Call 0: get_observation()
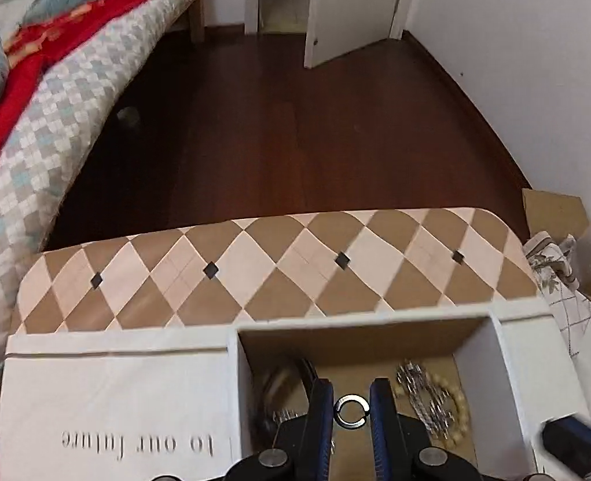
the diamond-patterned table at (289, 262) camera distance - 32.7 centimetres
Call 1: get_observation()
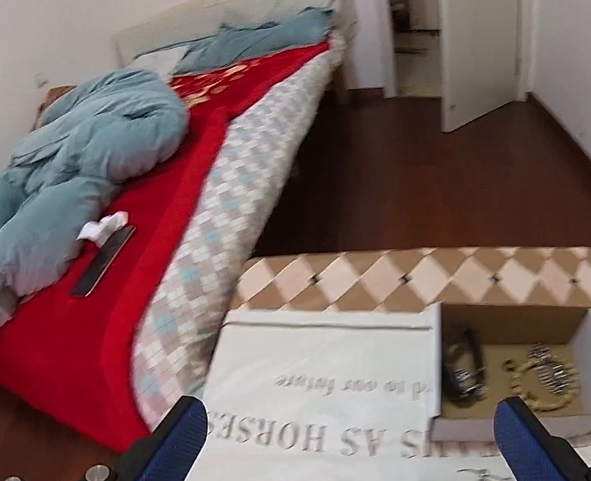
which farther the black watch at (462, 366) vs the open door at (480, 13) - the open door
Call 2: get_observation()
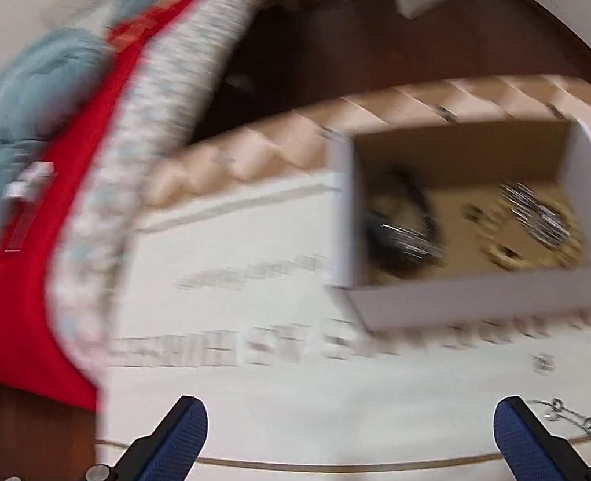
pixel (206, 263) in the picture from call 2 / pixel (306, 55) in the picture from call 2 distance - 138.4 centimetres
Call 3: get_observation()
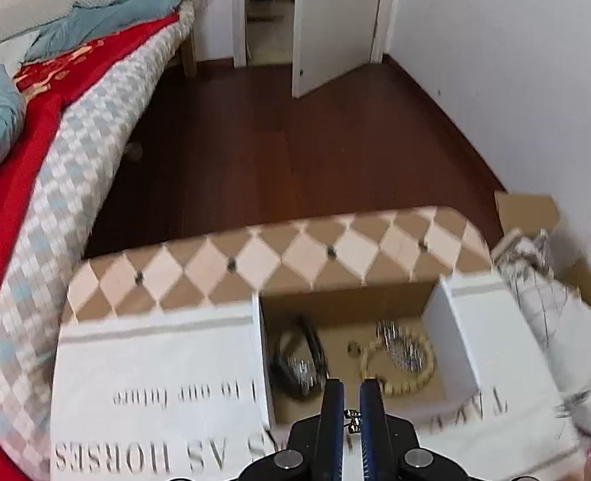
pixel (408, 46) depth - 175.7 centimetres
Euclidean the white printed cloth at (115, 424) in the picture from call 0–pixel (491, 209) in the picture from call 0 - 114.7 centimetres
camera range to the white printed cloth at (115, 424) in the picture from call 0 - 23.1 centimetres
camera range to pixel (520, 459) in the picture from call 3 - 25.2 centimetres
